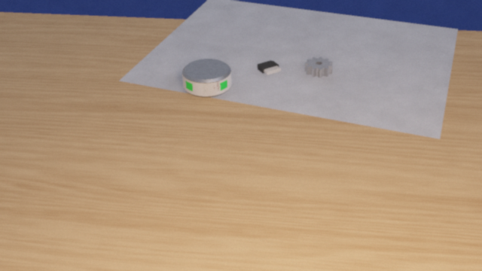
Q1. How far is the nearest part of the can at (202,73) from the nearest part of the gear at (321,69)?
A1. 14.0 centimetres.

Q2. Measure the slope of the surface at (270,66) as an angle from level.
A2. 5°.

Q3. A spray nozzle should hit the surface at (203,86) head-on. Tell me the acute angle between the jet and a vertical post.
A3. 89°.

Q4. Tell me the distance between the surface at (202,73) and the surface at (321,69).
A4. 21.4 centimetres.

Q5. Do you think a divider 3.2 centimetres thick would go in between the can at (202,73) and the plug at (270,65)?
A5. Yes.

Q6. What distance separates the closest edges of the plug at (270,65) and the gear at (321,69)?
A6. 4.4 centimetres.

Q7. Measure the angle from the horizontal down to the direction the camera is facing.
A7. 34°.

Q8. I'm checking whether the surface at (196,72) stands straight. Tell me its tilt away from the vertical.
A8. 90°.

